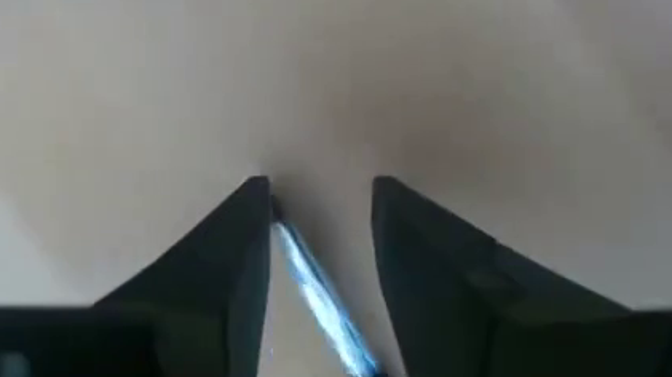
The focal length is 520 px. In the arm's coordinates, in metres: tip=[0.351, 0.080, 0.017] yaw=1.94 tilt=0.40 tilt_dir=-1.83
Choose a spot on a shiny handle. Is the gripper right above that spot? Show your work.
Shiny handle: pixel (320, 301)
Where the gripper would land: (339, 197)
Gap right in the image ≈ -0.004 m
Gap up in the image ≈ -0.027 m
Image right, in the arm's axes = (cos(yaw), sin(yaw)) = (cos(1.94), sin(1.94)) = (-0.361, 0.933)
Image up, in the arm's axes = (-sin(yaw), cos(yaw)) = (-0.933, -0.361)
Move = gap right × image right + gap up × image up = -0.004 × (-0.361, 0.933) + (-0.027) × (-0.933, -0.361) = (0.027, 0.006) m
New position = tip + move = (0.351, 0.080) + (0.027, 0.006) = (0.378, 0.086) m
Distance to move = √(0.027² + 0.006²) = 0.028 m
Lined up (within 0.02 m)? 0.028 ≥ 0.02, so no
